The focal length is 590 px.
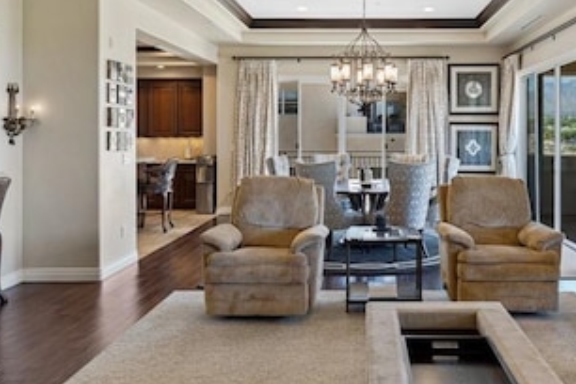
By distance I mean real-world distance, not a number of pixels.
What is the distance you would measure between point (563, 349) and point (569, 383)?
545mm

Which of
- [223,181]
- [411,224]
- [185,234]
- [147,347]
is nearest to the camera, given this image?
[147,347]

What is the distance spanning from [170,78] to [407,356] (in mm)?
9123

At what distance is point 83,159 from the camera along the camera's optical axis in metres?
5.89

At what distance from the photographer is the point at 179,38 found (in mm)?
7976

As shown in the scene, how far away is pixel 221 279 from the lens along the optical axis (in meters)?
4.46

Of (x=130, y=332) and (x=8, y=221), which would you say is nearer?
(x=130, y=332)

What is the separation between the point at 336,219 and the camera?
7216 millimetres

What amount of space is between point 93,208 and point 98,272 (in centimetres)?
61

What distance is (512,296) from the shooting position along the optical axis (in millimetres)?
4338

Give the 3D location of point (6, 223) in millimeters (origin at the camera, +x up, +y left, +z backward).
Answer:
(-248, 2521, -5845)

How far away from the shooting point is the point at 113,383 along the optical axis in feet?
11.8

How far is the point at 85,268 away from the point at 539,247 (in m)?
4.13

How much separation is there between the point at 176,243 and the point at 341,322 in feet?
12.6

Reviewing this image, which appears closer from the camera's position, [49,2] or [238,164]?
[49,2]

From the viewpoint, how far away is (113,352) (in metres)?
4.06

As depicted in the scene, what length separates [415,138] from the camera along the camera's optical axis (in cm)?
936

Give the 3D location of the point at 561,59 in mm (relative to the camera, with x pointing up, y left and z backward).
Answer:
(1643, -3405, -6855)

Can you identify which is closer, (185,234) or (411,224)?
(411,224)

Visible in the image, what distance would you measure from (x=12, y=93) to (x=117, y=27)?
3.83 ft

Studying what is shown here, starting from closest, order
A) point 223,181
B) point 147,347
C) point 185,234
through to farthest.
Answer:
1. point 147,347
2. point 185,234
3. point 223,181

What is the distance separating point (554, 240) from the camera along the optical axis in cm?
431

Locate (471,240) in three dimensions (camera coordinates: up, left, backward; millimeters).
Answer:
(-366, -1428, -4491)
